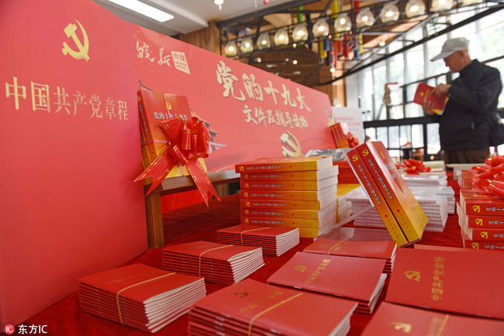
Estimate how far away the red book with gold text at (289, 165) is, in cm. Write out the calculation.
Edges: (234, 167), (332, 162)
True size: about 37.0 cm
Size in pixels = sqrt((332 - 234)^2 + (167 - 162)^2) = 98 px
Focal length: about 310 px
Distance = focal length * true size / size in pixels = 310 * 37.0 / 98 = 117.0 cm
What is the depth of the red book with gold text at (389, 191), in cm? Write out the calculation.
Edges: (366, 142), (421, 238)
True size: about 36.1 cm
Size in pixels = sqrt((421 - 366)^2 + (238 - 142)^2) = 111 px
Distance = focal length * true size / size in pixels = 310 * 36.1 / 111 = 100.8 cm
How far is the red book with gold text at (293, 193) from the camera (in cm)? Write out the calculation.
Edges: (240, 197), (336, 191)
True size: about 36.4 cm
Size in pixels = sqrt((336 - 240)^2 + (197 - 191)^2) = 96 px
Distance = focal length * true size / size in pixels = 310 * 36.4 / 96 = 117.5 cm
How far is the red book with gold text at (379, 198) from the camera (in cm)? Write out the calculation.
Edges: (349, 150), (403, 246)
True size: about 36.0 cm
Size in pixels = sqrt((403 - 349)^2 + (246 - 150)^2) = 110 px
Distance = focal length * true size / size in pixels = 310 * 36.0 / 110 = 101.5 cm
